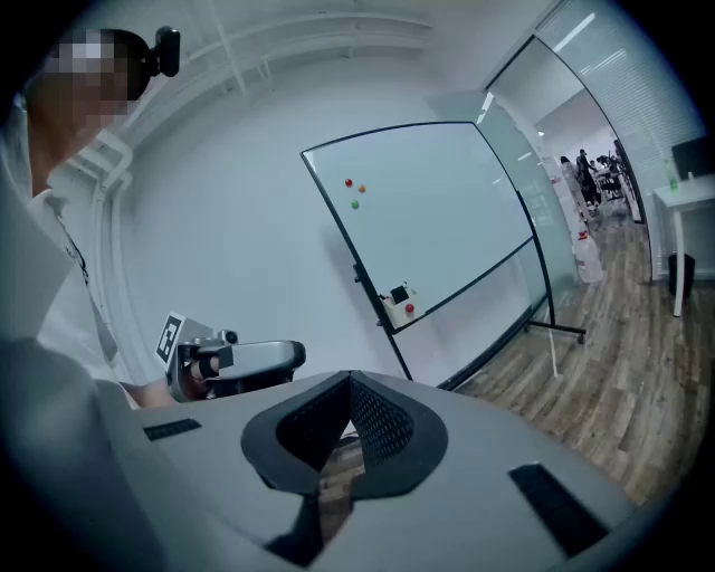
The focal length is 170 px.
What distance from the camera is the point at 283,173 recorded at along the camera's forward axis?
0.99 m

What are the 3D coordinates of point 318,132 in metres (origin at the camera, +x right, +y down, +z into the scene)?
(-0.288, -1.196, 1.026)

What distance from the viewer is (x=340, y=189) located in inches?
25.50

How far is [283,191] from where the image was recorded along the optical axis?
0.99m

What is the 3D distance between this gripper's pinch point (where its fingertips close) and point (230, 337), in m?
0.19

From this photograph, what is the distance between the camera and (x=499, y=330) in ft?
3.97

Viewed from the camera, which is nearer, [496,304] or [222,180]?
[222,180]

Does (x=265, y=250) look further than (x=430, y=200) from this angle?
Yes

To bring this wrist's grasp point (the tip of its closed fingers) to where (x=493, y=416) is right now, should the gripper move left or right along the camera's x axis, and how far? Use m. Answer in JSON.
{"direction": "right", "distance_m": 0.059}

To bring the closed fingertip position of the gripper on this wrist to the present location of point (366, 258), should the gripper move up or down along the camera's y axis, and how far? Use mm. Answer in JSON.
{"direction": "up", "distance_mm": 163}

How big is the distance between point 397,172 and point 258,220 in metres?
0.88

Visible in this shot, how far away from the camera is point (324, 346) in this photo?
40.42 inches

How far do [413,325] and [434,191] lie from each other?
816 millimetres

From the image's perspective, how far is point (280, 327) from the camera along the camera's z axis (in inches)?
38.98

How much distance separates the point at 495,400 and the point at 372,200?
1.40 metres

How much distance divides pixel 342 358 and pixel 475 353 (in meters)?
1.09

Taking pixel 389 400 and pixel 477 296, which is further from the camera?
pixel 477 296

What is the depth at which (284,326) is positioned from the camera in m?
0.99

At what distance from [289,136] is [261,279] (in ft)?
3.65

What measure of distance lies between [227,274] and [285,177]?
0.76 metres

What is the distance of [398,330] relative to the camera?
2.201 ft

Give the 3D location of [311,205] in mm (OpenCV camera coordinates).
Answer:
(-293, -531, 1020)

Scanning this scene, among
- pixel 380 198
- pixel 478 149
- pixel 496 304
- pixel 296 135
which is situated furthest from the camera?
pixel 496 304

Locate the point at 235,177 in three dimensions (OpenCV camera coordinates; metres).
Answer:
(-0.872, -0.789, 0.937)

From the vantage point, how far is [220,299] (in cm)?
93.1

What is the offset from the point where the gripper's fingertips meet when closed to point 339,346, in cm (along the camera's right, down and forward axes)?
(-10.2, 33.5, 93.2)

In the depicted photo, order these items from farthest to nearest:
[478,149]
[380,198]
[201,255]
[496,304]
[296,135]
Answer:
1. [496,304]
2. [296,135]
3. [201,255]
4. [478,149]
5. [380,198]
